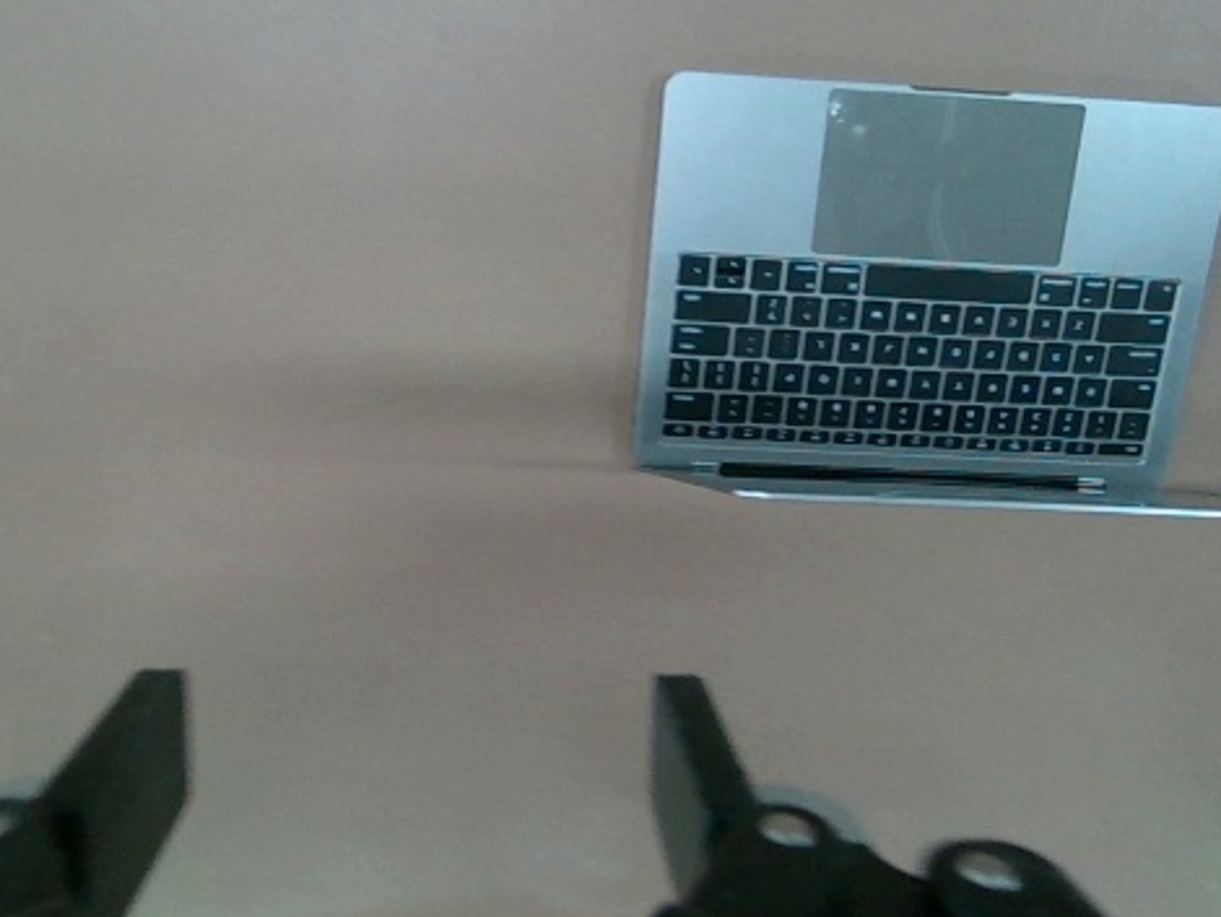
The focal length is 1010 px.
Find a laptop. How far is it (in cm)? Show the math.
Location: (928, 294)
Edges: (650, 281), (1200, 305)
Span in the image = √((1200 − 650)² + (305 − 281)²) = 551 px
True span ≈ 30.1 cm
Depth = focal length × true span ÷ span in the image = 1010 × 30.1 ÷ 551 = 55.2 cm
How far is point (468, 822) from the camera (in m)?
0.597
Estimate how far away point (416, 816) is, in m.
0.595
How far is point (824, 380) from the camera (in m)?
0.541
